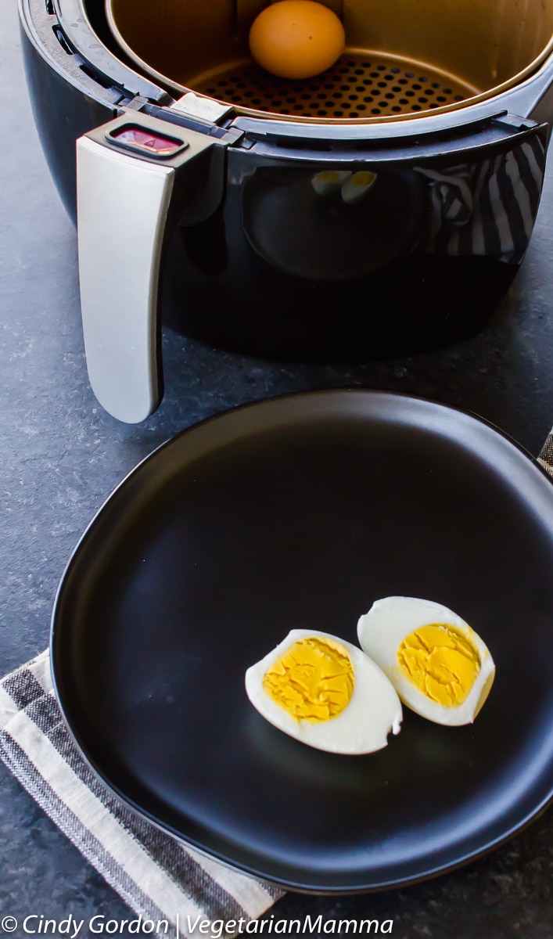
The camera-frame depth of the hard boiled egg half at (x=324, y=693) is 443 mm.
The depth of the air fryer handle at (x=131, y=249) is 476 mm.
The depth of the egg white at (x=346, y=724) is 441 mm.
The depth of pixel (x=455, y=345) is 602 mm.
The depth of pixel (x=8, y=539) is 530 mm.
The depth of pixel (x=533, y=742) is 447 mm.
